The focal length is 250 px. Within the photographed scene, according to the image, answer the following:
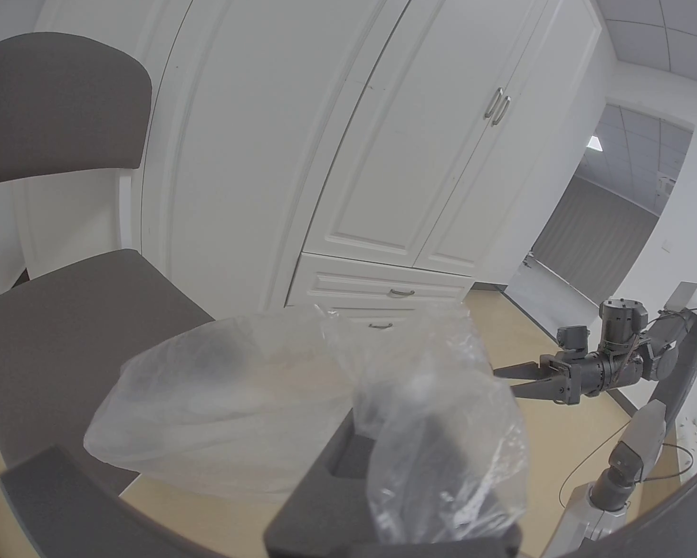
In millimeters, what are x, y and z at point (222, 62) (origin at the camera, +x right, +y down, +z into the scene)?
(-258, -393, 342)

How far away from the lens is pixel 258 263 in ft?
2.109

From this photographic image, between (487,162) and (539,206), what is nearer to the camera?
(487,162)

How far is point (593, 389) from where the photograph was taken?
200 mm

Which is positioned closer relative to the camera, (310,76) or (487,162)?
(310,76)

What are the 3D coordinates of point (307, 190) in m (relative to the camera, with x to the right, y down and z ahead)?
(-0.102, -0.208, 0.565)

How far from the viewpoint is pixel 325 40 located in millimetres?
363

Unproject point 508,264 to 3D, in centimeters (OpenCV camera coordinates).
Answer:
(161.8, -12.6, 217.1)

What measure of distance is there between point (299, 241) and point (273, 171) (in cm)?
19.3

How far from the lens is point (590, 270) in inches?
163.33

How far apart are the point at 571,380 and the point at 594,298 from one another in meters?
6.754

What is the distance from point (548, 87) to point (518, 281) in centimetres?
315.5

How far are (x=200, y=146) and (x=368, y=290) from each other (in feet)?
2.047

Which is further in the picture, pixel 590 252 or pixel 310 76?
pixel 590 252

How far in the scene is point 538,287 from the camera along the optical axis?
325.7 centimetres

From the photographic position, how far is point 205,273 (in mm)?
609

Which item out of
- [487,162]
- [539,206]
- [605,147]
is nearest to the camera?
[487,162]

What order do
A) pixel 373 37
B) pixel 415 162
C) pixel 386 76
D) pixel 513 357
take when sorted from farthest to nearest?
pixel 513 357, pixel 415 162, pixel 386 76, pixel 373 37

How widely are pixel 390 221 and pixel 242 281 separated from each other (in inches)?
17.67

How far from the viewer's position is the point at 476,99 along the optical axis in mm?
519

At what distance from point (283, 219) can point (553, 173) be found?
7.899 ft

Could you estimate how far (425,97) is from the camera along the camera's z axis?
19.40 inches

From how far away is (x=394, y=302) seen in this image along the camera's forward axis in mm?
915
